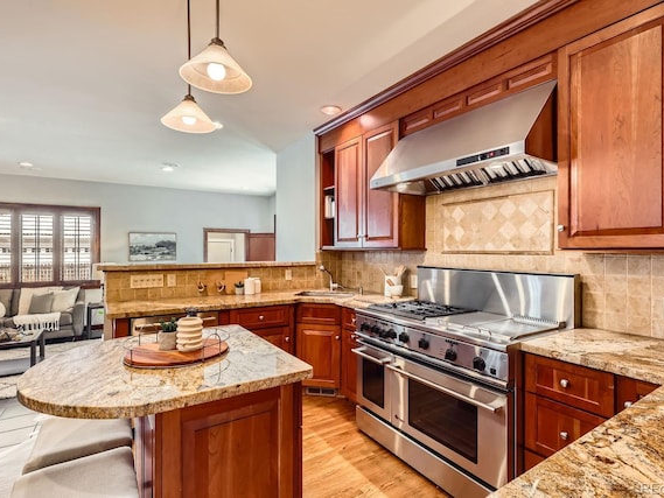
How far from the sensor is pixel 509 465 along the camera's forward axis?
167 centimetres

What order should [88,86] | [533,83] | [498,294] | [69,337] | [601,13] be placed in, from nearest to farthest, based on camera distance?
[601,13] → [533,83] → [498,294] → [88,86] → [69,337]

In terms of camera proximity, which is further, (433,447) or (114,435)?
(433,447)

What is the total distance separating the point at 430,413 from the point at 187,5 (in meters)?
2.54

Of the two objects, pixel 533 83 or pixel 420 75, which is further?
pixel 420 75

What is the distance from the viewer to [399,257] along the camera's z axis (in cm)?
333

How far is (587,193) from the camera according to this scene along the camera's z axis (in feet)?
5.55

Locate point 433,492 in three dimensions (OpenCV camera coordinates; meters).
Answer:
(0.56, 1.34, 2.00)

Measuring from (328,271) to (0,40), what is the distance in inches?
118

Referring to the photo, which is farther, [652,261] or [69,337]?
[69,337]

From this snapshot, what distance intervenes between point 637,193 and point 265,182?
582cm

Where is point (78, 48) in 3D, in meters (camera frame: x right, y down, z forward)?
(-1.56, -1.24, 2.31)

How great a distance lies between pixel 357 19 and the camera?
203 centimetres

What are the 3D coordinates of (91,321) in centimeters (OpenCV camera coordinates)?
(-391, 118, 611)

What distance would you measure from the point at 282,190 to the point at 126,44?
8.13ft

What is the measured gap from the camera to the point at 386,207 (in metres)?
2.99

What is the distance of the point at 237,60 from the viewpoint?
247 cm

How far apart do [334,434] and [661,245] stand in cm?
223

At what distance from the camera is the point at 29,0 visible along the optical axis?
1892mm

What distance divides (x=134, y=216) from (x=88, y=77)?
472 cm

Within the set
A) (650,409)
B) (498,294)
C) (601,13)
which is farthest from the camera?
(498,294)

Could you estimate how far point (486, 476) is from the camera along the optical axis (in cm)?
176

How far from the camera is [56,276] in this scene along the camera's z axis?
6335 millimetres
